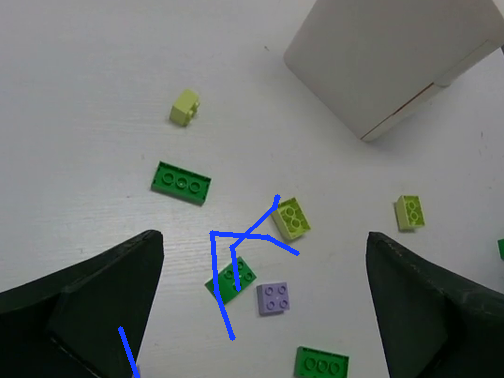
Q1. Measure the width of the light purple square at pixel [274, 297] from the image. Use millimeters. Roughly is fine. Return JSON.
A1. {"estimate_mm": 35}

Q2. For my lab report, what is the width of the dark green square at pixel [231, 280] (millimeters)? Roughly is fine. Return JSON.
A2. {"estimate_mm": 31}

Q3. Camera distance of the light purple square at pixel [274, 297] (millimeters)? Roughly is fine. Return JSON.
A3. {"estimate_mm": 420}

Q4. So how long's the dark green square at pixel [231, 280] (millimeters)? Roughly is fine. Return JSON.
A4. {"estimate_mm": 50}

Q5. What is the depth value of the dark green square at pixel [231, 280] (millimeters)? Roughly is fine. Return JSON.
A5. {"estimate_mm": 408}

